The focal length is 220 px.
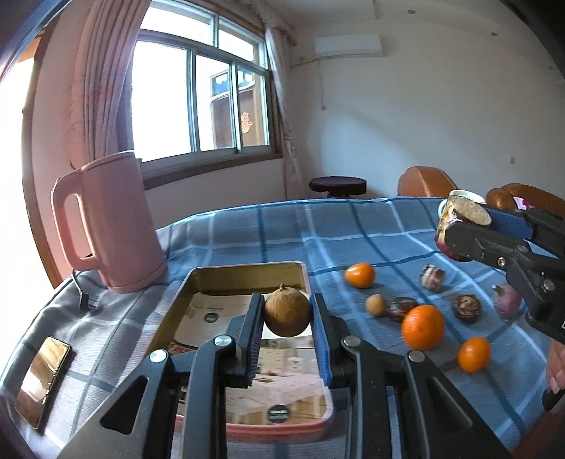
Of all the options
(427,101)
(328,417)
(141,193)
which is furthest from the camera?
(427,101)

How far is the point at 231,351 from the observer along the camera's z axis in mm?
73

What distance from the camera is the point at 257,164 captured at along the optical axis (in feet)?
6.48

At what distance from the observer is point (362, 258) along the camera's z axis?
1.152 feet

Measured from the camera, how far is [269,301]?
0.349 ft

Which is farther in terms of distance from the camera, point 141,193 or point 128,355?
point 141,193

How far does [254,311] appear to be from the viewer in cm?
9.8

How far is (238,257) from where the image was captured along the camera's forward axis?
0.38 meters

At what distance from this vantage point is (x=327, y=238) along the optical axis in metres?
0.42

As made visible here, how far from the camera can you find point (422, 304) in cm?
23.1

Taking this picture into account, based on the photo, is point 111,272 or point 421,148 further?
point 421,148

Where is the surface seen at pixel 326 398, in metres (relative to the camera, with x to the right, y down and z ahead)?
(0.026, 0.098, 0.109)

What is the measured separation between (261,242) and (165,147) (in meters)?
1.18

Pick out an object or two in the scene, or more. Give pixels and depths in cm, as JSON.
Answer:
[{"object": "round brown fruit", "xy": [287, 311], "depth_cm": 10.1}, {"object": "tray", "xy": [247, 270], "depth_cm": 27.4}]

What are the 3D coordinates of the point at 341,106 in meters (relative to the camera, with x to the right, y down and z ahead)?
(0.671, -1.618, 2.134)

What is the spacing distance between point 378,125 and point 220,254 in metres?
2.47

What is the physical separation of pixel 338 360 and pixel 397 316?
0.17 metres

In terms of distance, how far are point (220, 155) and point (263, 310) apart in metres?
1.74
